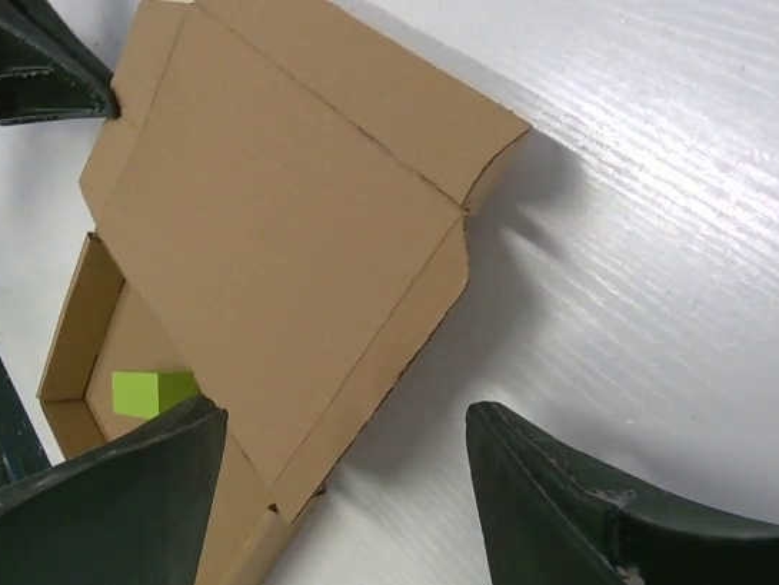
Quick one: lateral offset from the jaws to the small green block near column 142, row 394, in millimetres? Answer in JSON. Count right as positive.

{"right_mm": -109}

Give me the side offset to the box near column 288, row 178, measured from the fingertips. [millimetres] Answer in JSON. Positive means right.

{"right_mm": -22}

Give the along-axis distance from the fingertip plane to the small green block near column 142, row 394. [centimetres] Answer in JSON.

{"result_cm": 8.6}

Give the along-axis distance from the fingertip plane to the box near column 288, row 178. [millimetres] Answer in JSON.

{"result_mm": 103}

